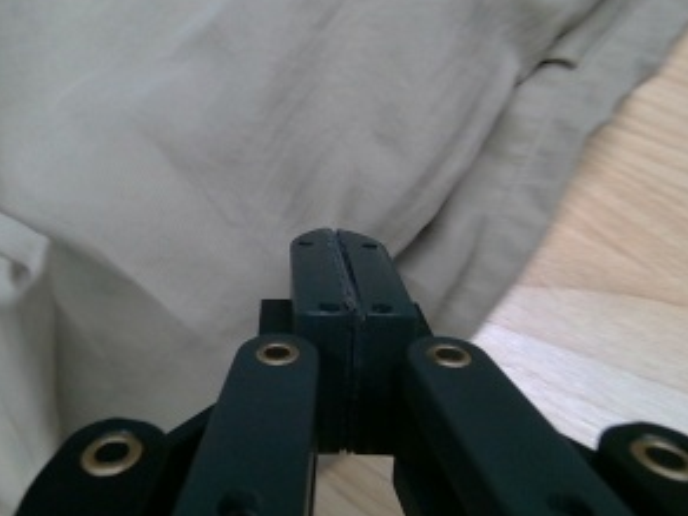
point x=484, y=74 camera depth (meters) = 0.147
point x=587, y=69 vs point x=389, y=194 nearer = point x=389, y=194
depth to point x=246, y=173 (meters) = 0.142
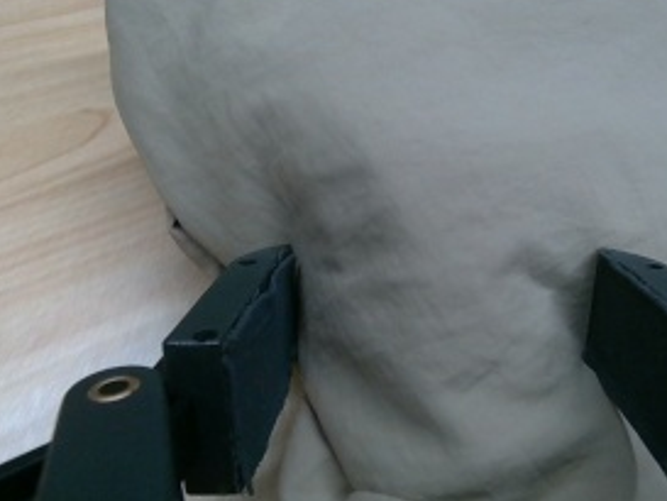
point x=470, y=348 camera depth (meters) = 0.086
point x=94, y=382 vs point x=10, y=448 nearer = point x=94, y=382
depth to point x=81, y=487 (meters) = 0.054
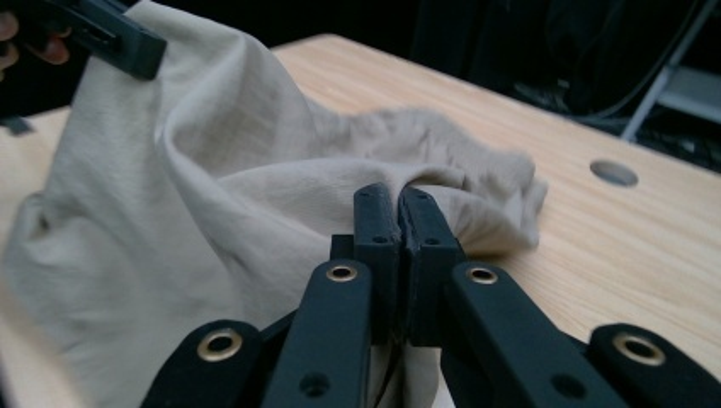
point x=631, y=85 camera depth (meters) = 1.658
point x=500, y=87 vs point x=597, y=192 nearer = point x=597, y=192
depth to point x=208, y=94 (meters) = 0.185
